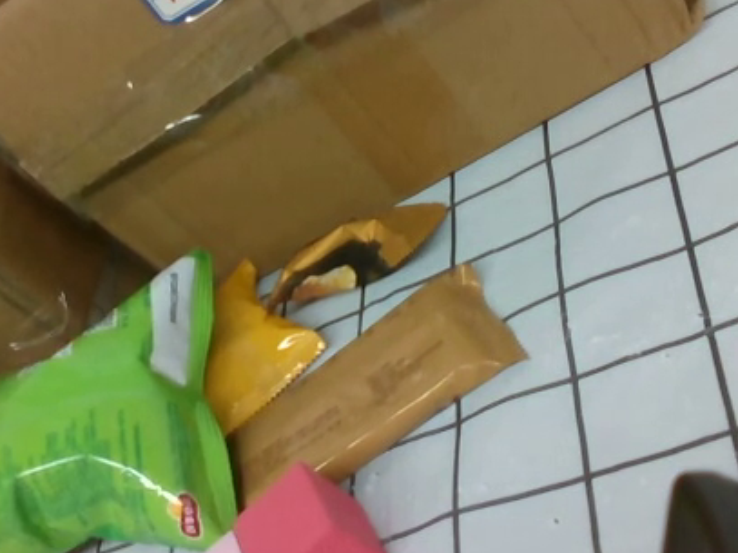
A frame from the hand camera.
Input: Calculate the distance from point (x=731, y=533) to point (x=116, y=77).
A: 63.0 centimeters B: 38.6 centimeters
Output: B: 38.6 centimeters
Input: Tell me if point (x=379, y=501) is beyond 70 centimeters from the camera.
A: No B: Yes
Output: A: No
Input: nearer the camera? point (x=320, y=519) or point (x=271, y=116)
A: point (x=320, y=519) B: point (x=271, y=116)
Output: A: point (x=320, y=519)
Input: Depth reading at point (x=272, y=176)?
A: 49.7 centimeters B: 105.3 centimeters C: 223.3 centimeters
Output: A: 49.7 centimeters
